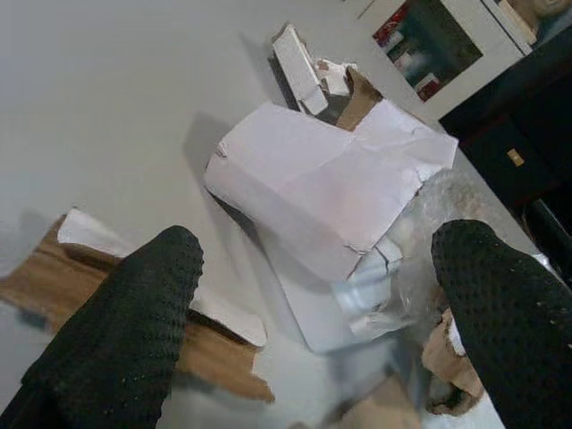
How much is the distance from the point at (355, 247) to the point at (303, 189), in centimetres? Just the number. 3.7
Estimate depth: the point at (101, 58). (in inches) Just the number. 7.3
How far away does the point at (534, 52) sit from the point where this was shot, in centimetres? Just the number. 94.6
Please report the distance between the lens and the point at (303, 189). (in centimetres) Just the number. 17.0
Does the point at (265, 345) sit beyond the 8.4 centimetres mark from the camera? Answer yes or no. yes
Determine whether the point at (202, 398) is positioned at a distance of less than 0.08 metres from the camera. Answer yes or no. no
